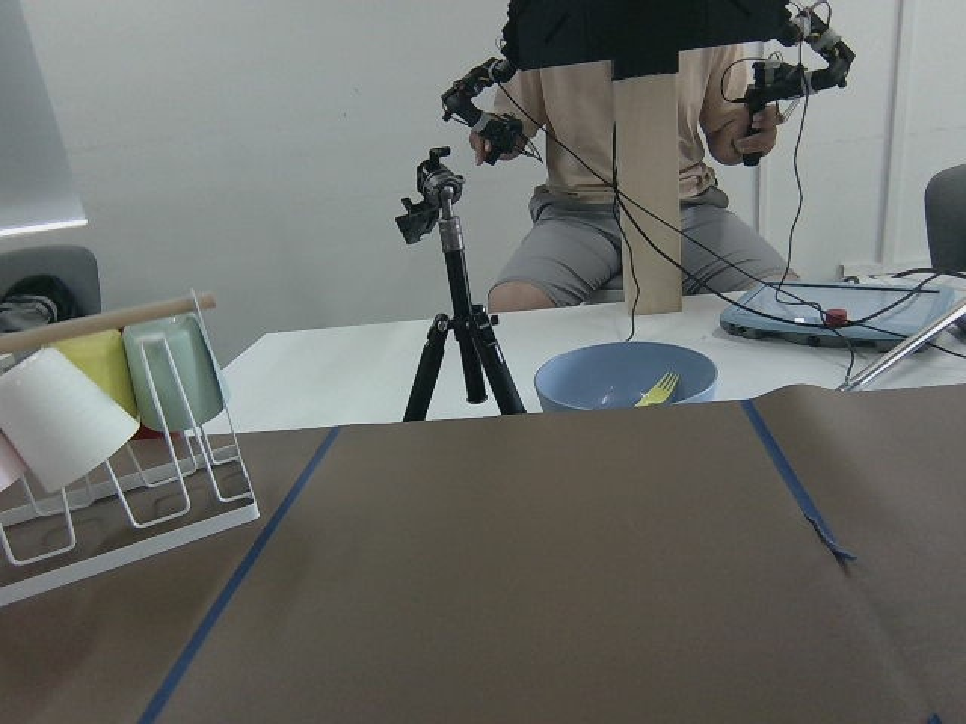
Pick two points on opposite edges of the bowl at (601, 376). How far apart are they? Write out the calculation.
Actual size ≈ 19.6 cm
Edge pixels: (534, 380), (715, 369)
Size in the image = √((715 − 534)² + (380 − 369)²) = 181 px
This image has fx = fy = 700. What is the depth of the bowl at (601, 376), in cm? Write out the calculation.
Depth = focal length × actual size / size in the image = 700 × 19.6 / 181 = 75.8 cm
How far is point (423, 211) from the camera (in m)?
0.721
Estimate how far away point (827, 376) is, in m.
0.915
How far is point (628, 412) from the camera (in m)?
0.662
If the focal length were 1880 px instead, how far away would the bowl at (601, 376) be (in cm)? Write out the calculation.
Depth = focal length × actual size / size in the image = 1880 × 19.6 / 181 = 203.6 cm
